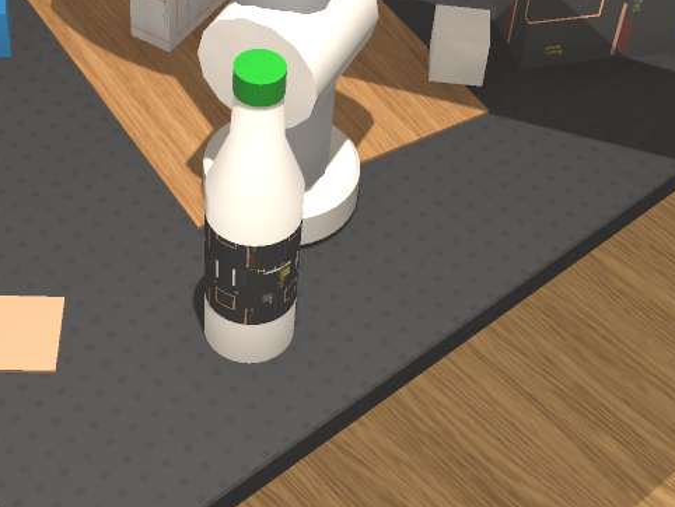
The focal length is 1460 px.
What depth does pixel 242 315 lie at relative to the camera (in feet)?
3.04

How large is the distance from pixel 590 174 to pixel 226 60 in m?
0.32

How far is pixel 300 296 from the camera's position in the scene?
39.55 inches

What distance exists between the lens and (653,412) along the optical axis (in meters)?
1.85

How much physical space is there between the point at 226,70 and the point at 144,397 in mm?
215

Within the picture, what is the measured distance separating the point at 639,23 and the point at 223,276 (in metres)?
0.46

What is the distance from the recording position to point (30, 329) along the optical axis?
3.166ft

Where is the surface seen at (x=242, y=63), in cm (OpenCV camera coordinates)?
(-5.2, -10.5, 81.2)

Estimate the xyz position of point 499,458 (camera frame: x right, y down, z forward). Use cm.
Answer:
(19.7, 25.0, 178.5)

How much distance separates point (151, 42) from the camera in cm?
116.1

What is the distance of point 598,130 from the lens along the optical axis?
44.79 inches

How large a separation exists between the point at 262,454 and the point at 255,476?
15 mm

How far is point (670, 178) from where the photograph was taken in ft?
3.64

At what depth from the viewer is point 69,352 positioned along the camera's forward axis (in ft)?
3.15

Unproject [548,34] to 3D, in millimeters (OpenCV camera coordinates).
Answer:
(167, -174, 1157)

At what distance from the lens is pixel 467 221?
1.06 meters
